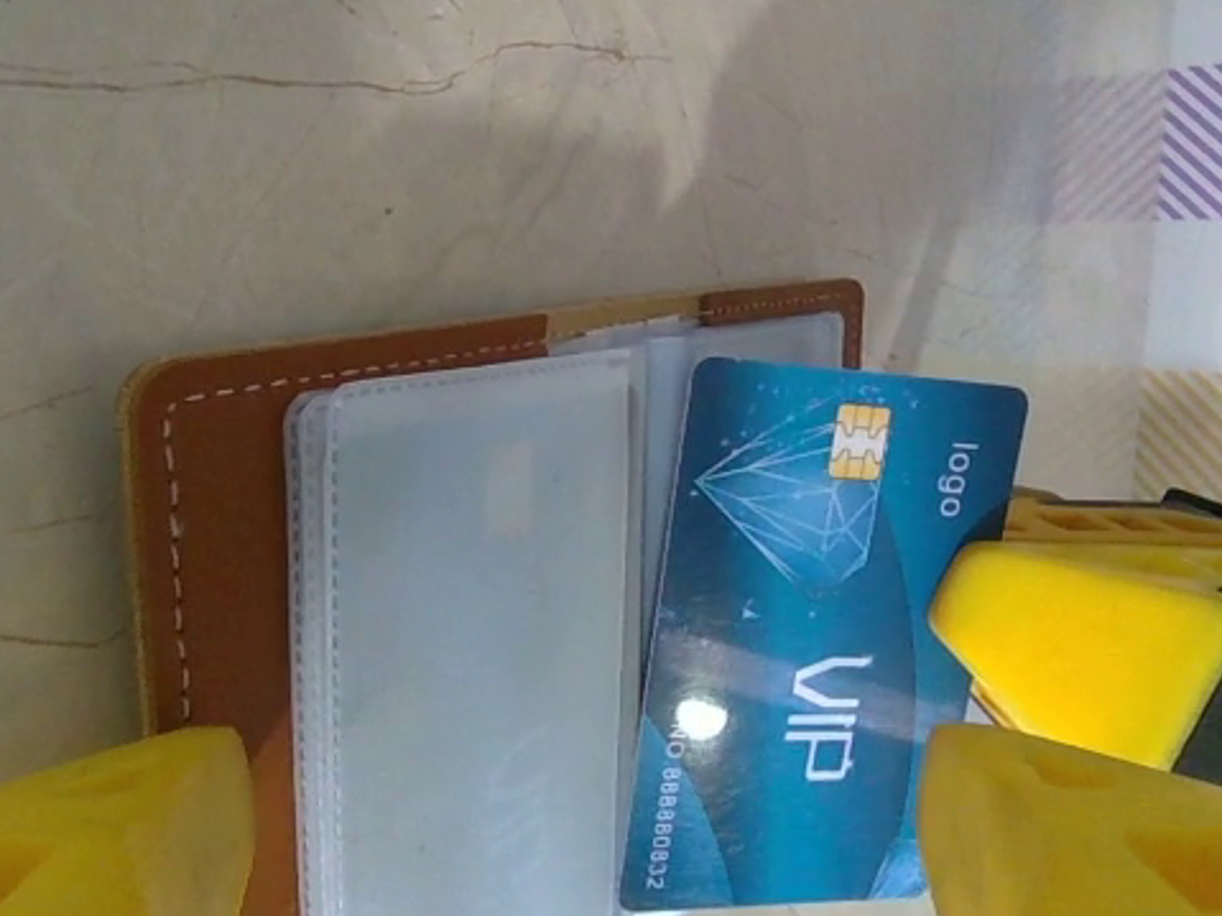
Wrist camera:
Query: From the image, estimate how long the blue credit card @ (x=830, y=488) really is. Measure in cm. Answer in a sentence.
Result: A ruler laid along the blue credit card @ (x=830, y=488) would read about 8.4 centimeters.
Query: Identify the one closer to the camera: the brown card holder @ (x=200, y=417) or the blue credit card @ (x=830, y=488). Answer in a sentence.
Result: Of the brown card holder @ (x=200, y=417) and the blue credit card @ (x=830, y=488), the one in front from the camera's view is the brown card holder.
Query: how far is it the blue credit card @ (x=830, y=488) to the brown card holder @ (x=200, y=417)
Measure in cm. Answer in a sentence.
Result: The distance from the blue credit card @ (x=830, y=488) to the brown card holder @ (x=200, y=417) is 9.1 centimeters.
